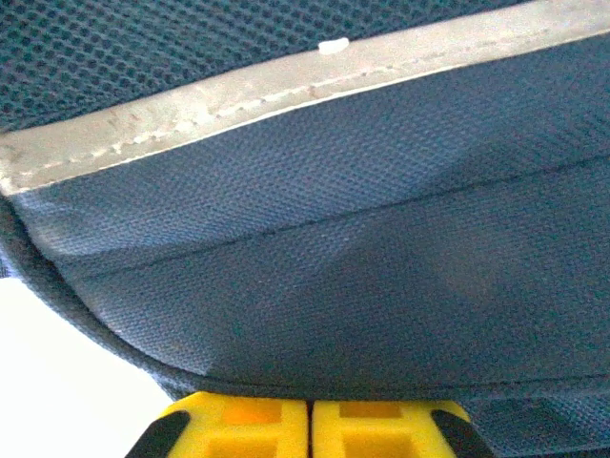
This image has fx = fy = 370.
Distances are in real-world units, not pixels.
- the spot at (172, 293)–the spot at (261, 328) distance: 1.9 cm
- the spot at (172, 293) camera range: 7.4 cm
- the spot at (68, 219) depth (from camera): 7.1 cm
